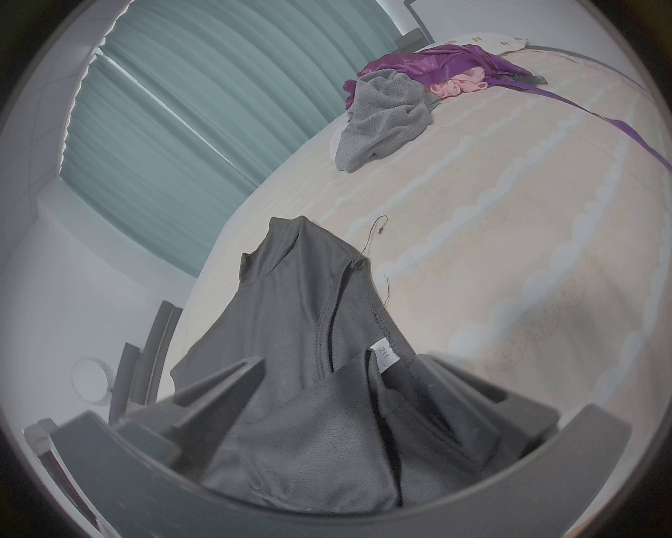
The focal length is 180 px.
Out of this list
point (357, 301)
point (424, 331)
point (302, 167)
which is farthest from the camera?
point (302, 167)

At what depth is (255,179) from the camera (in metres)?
1.336

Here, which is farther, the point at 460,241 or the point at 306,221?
the point at 306,221

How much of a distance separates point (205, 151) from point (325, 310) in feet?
5.814

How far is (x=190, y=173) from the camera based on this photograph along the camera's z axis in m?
1.240

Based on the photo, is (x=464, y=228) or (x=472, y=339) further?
(x=464, y=228)

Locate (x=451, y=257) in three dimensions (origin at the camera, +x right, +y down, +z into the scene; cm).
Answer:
(8.5, -0.8, 11.8)

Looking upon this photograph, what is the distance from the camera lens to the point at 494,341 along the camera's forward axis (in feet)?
0.251

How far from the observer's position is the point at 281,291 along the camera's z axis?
0.740 ft

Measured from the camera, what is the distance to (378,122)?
0.224 meters

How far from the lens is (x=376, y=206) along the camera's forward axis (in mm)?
202

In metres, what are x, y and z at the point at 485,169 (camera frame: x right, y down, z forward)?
(0.146, -0.096, 0.130)

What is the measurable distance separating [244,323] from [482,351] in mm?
275

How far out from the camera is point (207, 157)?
3.871 feet

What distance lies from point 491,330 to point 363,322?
3.48 inches

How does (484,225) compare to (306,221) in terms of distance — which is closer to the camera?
(484,225)

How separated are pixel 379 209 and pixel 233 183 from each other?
167.8cm

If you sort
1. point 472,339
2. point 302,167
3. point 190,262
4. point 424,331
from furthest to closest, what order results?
1. point 190,262
2. point 302,167
3. point 424,331
4. point 472,339

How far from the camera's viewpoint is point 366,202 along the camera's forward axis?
21.6 centimetres

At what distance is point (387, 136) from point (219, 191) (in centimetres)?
173.1

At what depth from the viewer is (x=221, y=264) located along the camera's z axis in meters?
0.557

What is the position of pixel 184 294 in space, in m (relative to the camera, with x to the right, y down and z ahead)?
(-1.973, 0.336, 1.937)

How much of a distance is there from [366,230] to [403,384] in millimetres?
146
